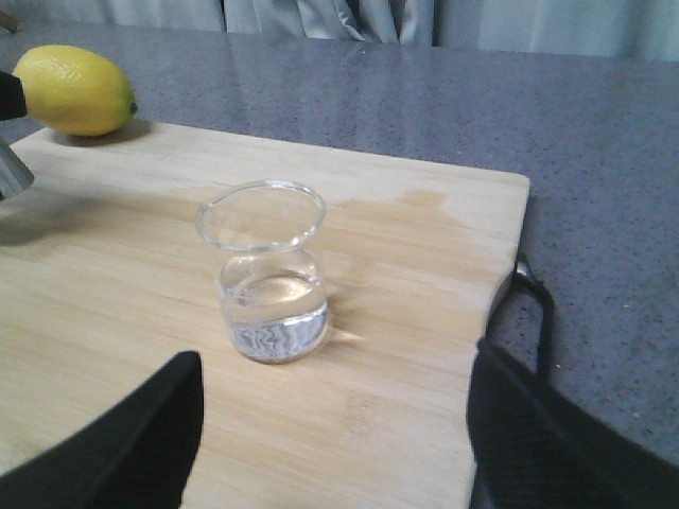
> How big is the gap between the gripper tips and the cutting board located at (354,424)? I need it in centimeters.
roughly 7.7 centimeters
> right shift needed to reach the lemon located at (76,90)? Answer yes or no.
no
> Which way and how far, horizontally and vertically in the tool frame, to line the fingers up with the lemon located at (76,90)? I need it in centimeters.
Go 18.1 centimeters left and 4.2 centimeters up.
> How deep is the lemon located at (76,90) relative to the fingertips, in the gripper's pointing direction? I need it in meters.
It's 0.282 meters.
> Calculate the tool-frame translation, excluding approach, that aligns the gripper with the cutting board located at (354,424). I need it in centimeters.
Go 0.4 centimeters right and 5.6 centimeters down.
